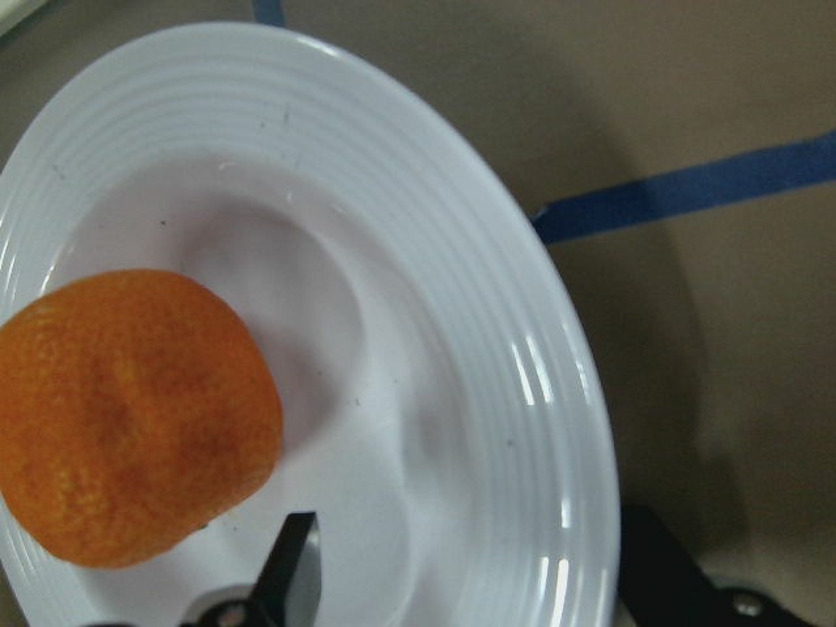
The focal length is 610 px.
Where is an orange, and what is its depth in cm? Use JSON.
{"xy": [140, 408], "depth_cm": 13.5}
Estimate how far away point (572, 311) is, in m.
0.114
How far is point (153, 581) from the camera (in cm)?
20.3
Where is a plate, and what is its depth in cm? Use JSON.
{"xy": [242, 157], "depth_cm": 15.3}
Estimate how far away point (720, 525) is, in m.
0.137
